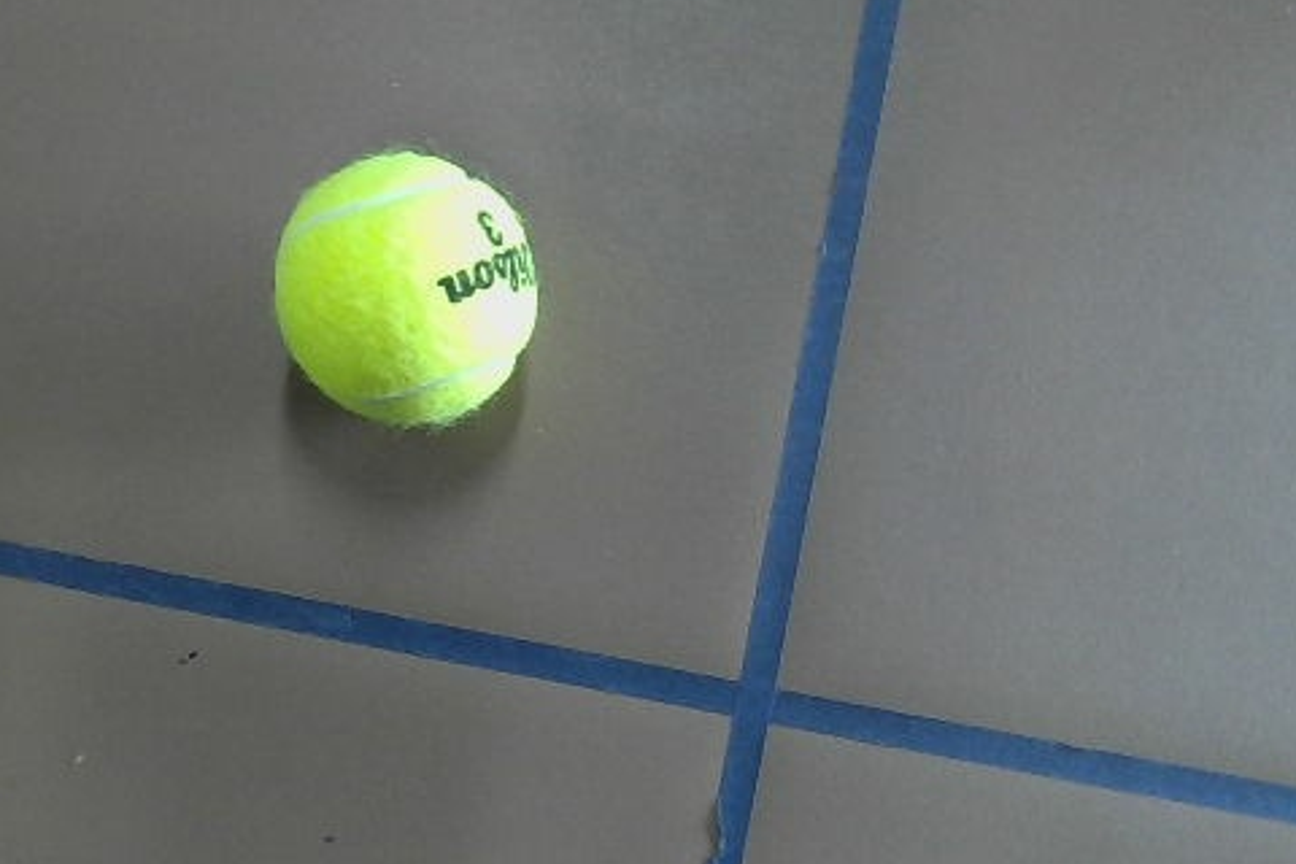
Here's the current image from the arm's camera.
Input: Distance of the ball located at 406,260 from the lens? Use a full sentence.
Output: The ball located at 406,260 has a depth from the camera of 29.7 cm.
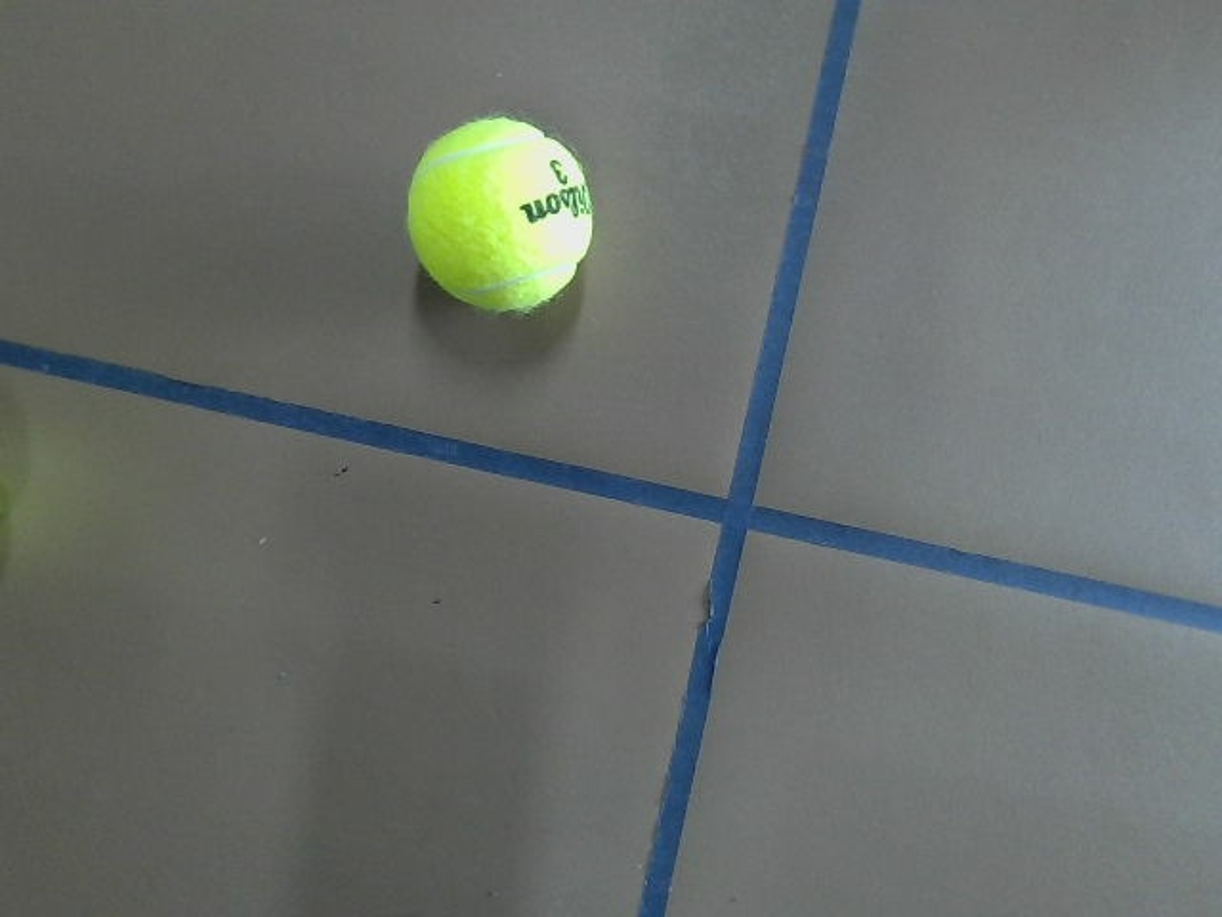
Input: Distance of the ball located at 499,195 from the lens? Use a full sentence.
Output: The ball located at 499,195 has a depth from the camera of 29.9 cm.
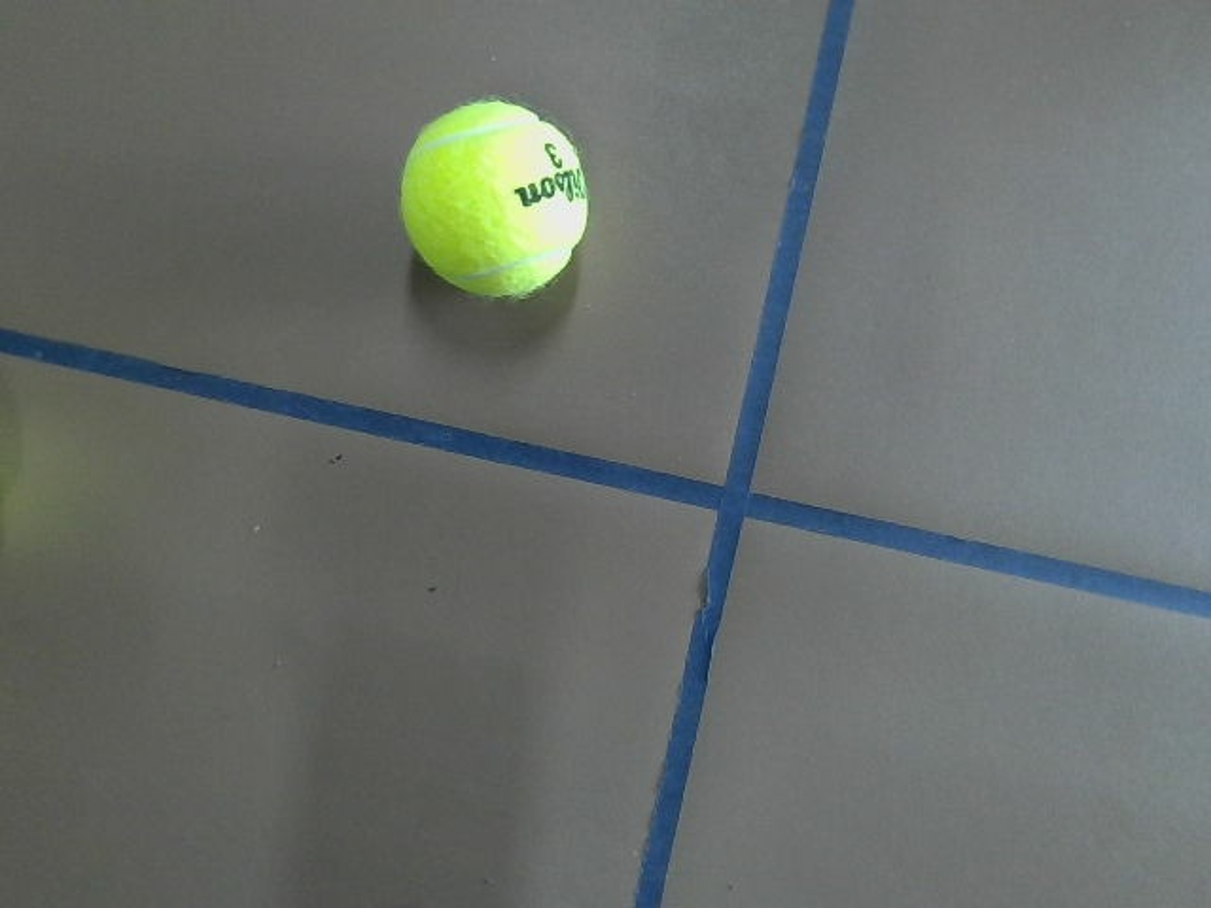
Input: Distance of the ball located at 494,193 from the lens? Use a full sentence.
Output: The ball located at 494,193 has a depth from the camera of 29.3 cm.
